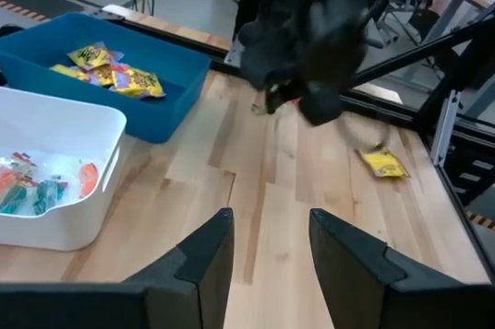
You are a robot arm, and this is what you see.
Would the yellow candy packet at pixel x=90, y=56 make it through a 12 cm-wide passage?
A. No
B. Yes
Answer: B.
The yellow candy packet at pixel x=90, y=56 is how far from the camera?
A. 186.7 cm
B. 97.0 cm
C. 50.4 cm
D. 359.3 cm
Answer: C.
